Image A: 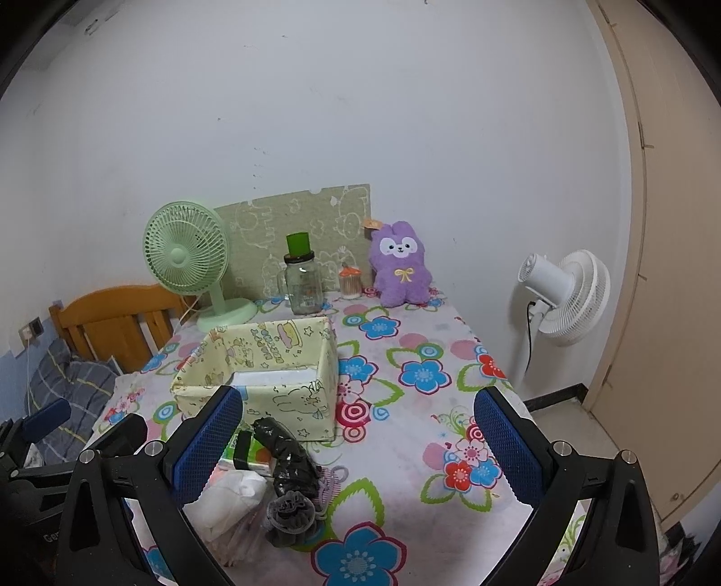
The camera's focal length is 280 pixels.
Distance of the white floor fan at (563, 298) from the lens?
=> Along the camera's viewing axis, the white floor fan at (563, 298) is 60 cm out.
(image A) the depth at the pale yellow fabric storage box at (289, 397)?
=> The pale yellow fabric storage box at (289, 397) appears at a camera distance of 27 cm.
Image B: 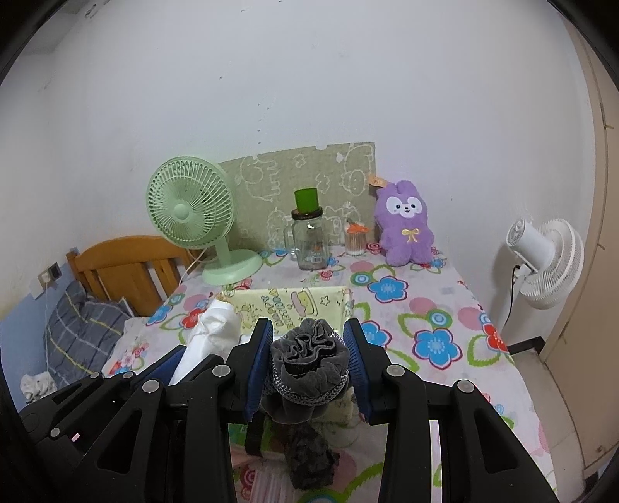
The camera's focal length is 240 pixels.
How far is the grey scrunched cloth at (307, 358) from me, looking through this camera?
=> Relative to the camera, the grey scrunched cloth at (307, 358) sits at a depth of 10 cm.
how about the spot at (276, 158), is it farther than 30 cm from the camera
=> Yes.
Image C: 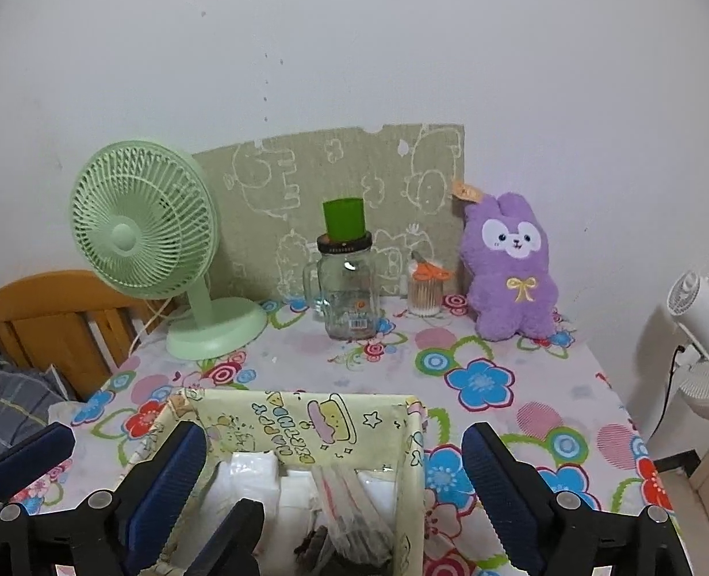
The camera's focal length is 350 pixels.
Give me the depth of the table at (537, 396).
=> From the viewpoint of this photo, the table at (537, 396) is 35 cm away.
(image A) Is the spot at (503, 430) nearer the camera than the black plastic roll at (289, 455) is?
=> Yes.
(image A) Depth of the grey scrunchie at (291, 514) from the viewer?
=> The depth at the grey scrunchie at (291, 514) is 18 cm.
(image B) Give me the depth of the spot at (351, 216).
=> The distance from the camera to the spot at (351, 216) is 65 cm.
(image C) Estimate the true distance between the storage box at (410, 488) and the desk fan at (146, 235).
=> The direct distance between the storage box at (410, 488) and the desk fan at (146, 235) works out to 37 cm.
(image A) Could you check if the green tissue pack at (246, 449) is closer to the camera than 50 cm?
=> Yes.
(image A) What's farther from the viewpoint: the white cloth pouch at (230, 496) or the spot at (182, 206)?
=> Between the white cloth pouch at (230, 496) and the spot at (182, 206), the greater distance from the camera belongs to the spot at (182, 206).
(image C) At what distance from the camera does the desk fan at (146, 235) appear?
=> The desk fan at (146, 235) is at a depth of 35 cm.
